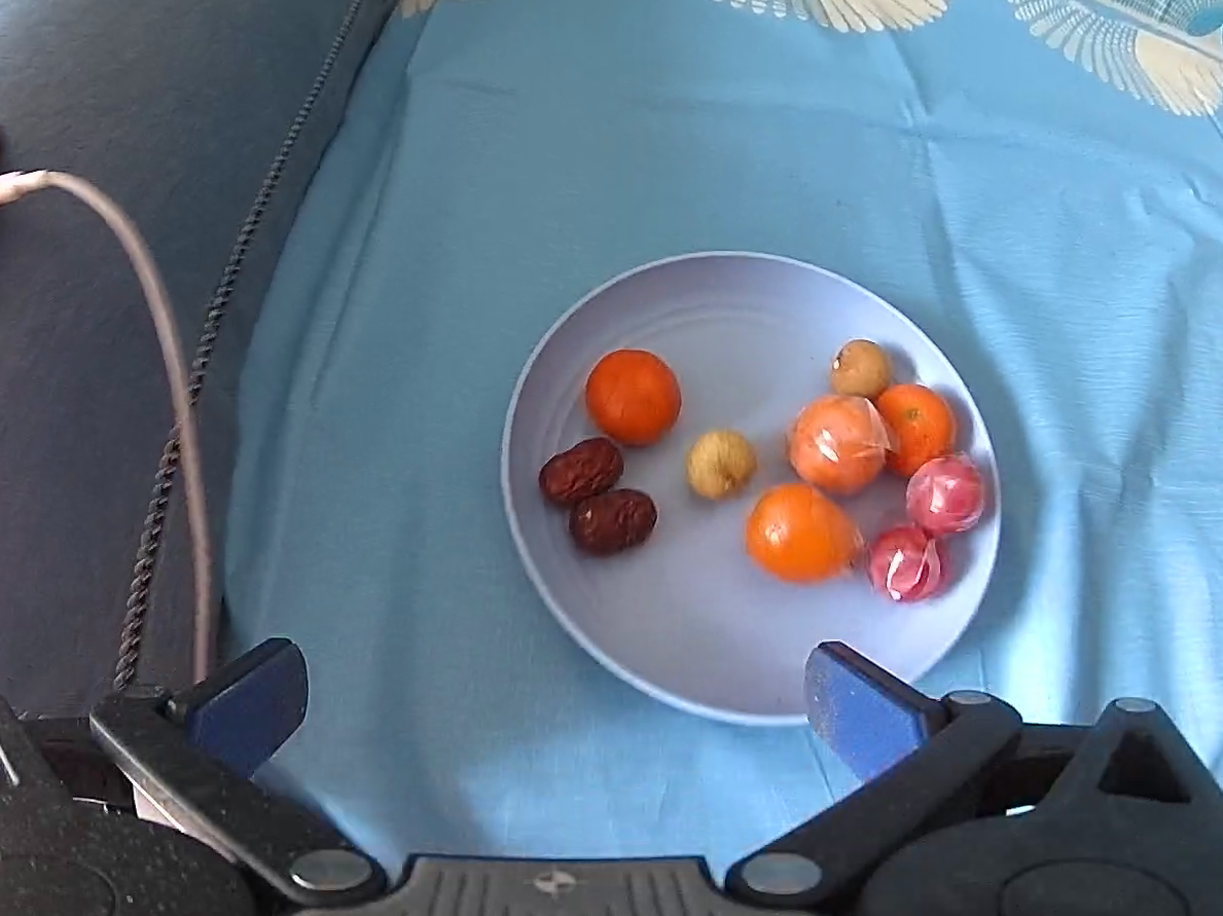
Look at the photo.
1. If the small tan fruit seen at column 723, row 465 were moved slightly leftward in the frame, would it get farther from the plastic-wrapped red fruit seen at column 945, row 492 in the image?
yes
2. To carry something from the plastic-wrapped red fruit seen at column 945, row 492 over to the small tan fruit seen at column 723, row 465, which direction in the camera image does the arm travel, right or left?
left
